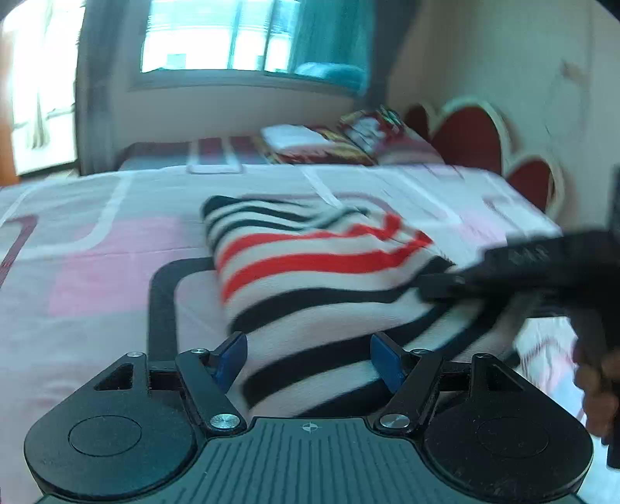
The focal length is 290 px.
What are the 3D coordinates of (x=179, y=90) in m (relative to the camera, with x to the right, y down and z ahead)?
(-0.829, -1.083, 1.362)

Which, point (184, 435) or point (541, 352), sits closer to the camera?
point (184, 435)

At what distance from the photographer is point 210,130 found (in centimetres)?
159.5

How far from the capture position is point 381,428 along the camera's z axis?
2.46 inches

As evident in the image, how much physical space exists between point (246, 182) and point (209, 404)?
1.221 feet

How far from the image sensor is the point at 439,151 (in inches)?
69.26

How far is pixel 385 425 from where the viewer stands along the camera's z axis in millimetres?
63

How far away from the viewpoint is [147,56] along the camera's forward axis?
3.869 feet

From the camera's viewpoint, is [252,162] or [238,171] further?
[252,162]

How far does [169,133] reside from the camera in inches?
58.04

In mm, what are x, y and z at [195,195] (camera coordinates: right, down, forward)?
(-158, -96, 349)

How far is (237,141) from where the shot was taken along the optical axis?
1.606 meters

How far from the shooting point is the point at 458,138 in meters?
1.600

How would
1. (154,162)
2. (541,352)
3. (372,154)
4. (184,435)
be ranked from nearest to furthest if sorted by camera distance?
(184,435), (541,352), (154,162), (372,154)

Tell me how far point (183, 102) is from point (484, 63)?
76.51 inches

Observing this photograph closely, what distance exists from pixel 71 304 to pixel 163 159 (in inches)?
52.08

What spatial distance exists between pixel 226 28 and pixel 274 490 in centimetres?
225.1
